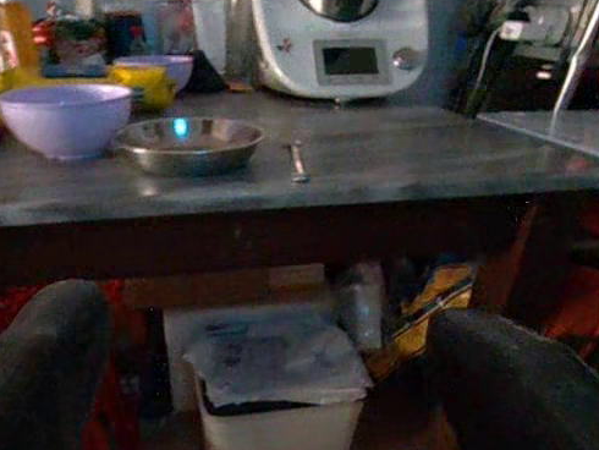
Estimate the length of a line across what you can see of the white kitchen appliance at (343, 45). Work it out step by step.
Real size ≈ 27.9 cm
Edges: (259, 45), (427, 45)
Size in pixels = 427 − 259 = 168 px
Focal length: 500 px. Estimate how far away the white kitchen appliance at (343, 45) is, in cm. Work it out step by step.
Distance from the camera = focal length × real size ÷ size in pixels = 500 × 27.9 ÷ 168 = 83.0 cm
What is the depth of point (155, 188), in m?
0.461
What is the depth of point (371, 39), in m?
0.810
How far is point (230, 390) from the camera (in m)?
0.899
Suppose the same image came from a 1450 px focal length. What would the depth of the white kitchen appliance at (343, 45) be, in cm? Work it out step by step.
Distance from the camera = focal length × real size ÷ size in pixels = 1450 × 27.9 ÷ 168 = 240.8 cm
